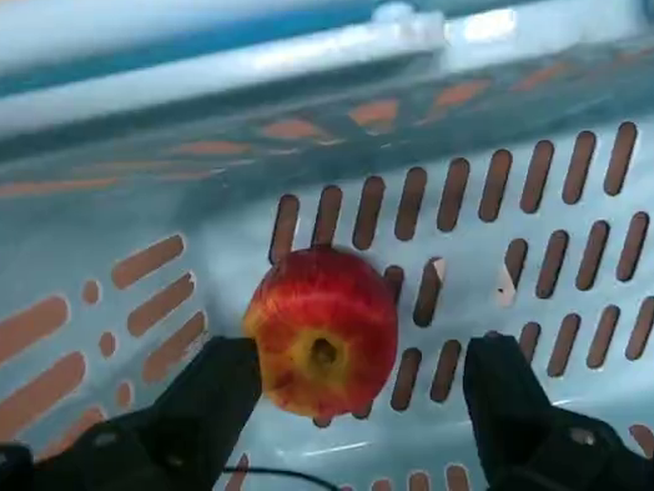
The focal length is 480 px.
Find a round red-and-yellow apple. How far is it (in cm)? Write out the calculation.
Location: (320, 332)
Opposite edges: (310, 248), (333, 416)
Size in pixels = sqrt((333 - 310)^2 + (416 - 248)^2) = 170 px
Physical size ≈ 7.2 cm
Distance = focal length * physical size / size in pixels = 480 * 7.2 / 170 = 20.3 cm
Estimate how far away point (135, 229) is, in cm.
19.1
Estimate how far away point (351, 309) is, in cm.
19.0
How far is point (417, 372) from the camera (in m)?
0.259
